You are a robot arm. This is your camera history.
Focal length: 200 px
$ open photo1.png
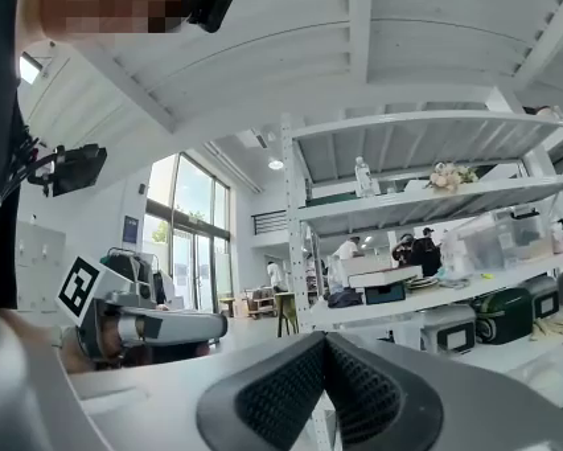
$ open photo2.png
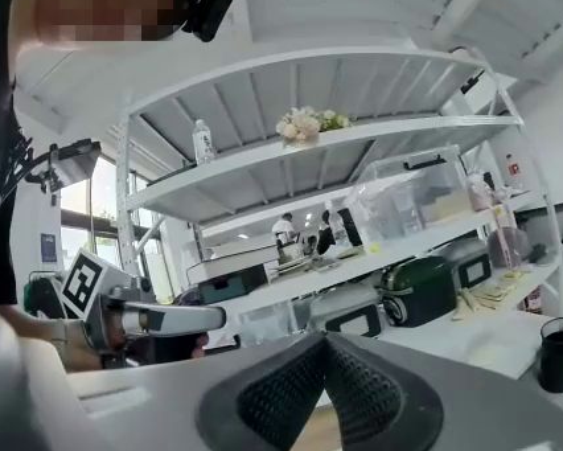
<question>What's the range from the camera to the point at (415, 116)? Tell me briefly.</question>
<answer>Looks like 1.2 m.</answer>
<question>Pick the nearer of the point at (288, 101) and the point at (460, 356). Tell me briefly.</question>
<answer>The point at (460, 356) sits closer.</answer>
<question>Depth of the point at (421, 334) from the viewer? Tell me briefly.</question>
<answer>Looks like 0.6 m.</answer>
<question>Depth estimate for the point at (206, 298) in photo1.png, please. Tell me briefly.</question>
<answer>I'd estimate 5.3 m.</answer>
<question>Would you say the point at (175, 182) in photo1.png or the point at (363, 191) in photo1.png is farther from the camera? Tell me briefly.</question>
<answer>The farther one is the point at (175, 182) in photo1.png.</answer>
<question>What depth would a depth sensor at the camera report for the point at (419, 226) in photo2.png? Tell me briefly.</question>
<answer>About 0.6 m from the camera.</answer>
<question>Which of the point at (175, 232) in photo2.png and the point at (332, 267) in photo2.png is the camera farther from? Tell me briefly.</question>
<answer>The point at (175, 232) in photo2.png is more distant.</answer>
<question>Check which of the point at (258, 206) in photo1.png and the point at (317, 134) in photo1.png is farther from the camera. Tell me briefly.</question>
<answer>the point at (258, 206) in photo1.png</answer>
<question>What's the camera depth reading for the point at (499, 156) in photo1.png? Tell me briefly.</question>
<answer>That's 1.0 m.</answer>
